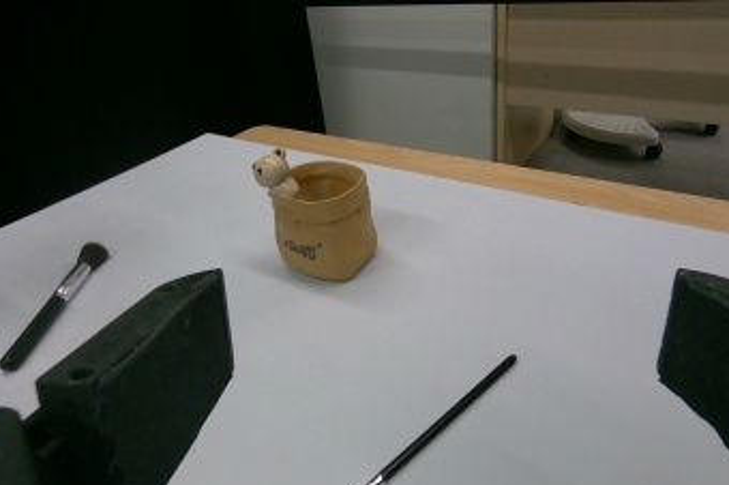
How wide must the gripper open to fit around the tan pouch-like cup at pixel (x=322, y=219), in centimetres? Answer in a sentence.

The estimated width of the tan pouch-like cup at pixel (x=322, y=219) is 7.5 cm.

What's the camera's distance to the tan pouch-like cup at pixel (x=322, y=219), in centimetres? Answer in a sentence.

In this image, the depth of the tan pouch-like cup at pixel (x=322, y=219) is roughly 34.8 cm.

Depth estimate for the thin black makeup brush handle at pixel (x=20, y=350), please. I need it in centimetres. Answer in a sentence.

Looking through the camera, the thin black makeup brush handle at pixel (x=20, y=350) is about 34.4 cm away.

